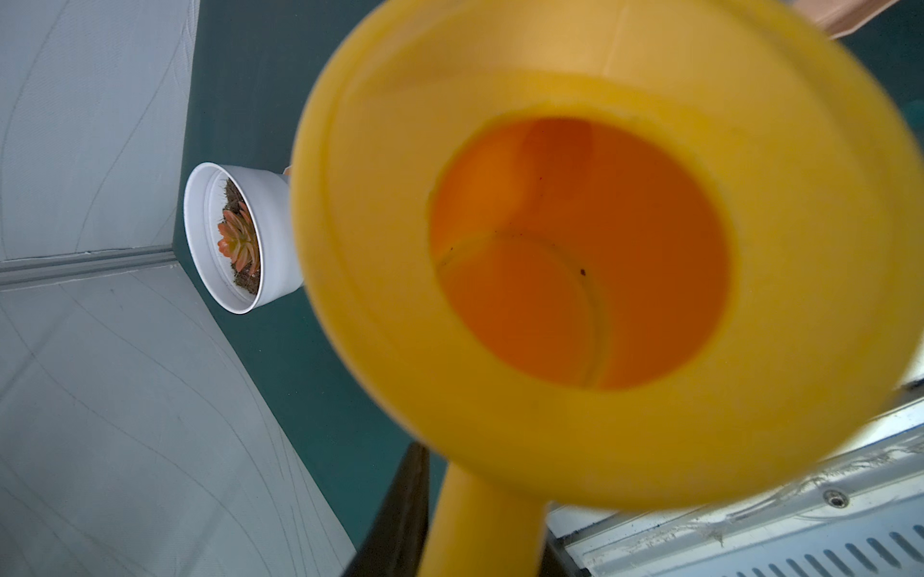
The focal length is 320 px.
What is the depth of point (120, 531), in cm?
42.7
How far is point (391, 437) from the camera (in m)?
0.412
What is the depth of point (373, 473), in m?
0.446
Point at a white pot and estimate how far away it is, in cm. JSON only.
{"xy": [261, 185], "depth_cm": 27.9}
